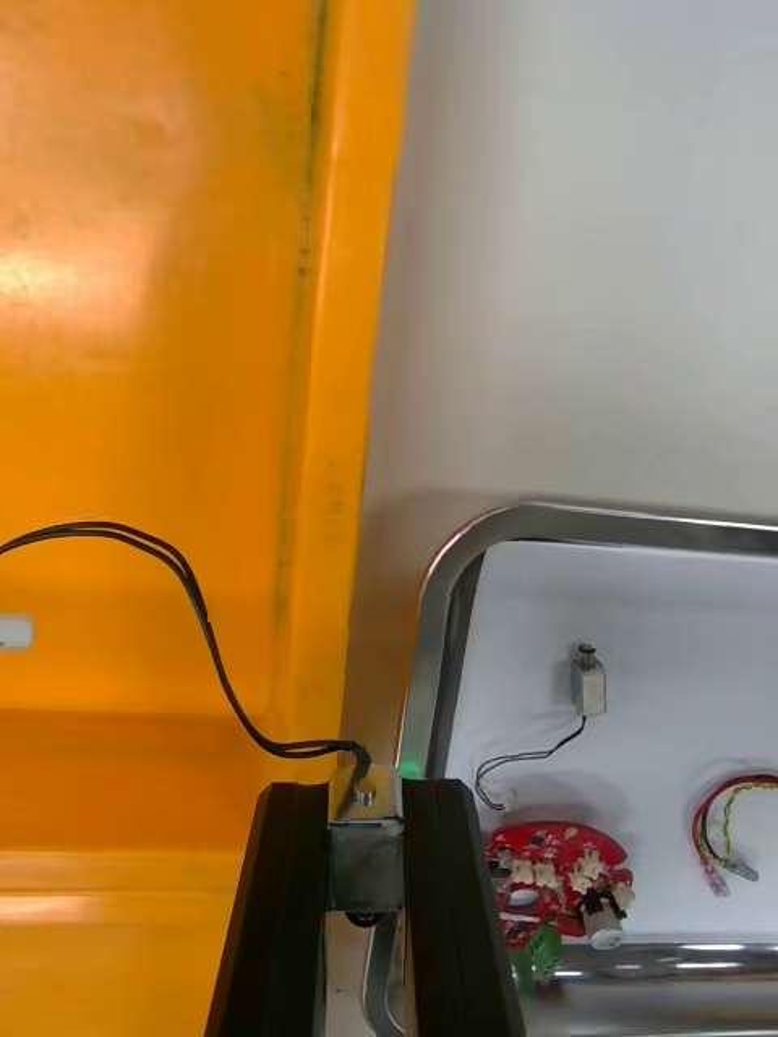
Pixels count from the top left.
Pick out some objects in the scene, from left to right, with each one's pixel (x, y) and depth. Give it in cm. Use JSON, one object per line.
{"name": "orange plastic bin", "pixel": [195, 195], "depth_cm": 20.5}
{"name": "red circuit board", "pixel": [525, 906], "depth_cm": 29.6}
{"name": "green plastic part", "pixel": [538, 961], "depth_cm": 29.7}
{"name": "white connector", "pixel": [589, 676], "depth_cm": 25.7}
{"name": "metal tray", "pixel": [649, 989], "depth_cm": 30.8}

